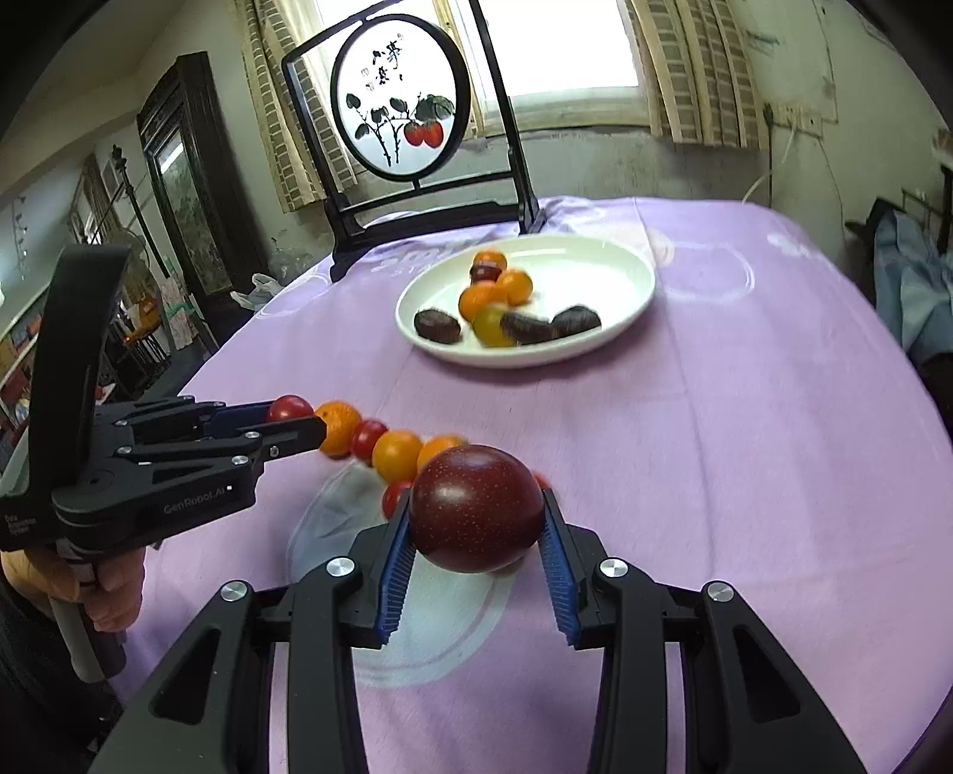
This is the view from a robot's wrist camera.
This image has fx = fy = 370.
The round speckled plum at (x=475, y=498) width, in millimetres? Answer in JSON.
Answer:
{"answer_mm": 38}
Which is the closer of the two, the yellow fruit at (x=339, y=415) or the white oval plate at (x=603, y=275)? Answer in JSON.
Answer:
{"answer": "yellow fruit"}
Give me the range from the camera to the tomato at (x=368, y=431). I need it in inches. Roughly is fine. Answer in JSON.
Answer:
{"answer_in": 10}
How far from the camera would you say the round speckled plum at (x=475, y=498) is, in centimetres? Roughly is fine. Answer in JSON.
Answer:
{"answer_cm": 10}
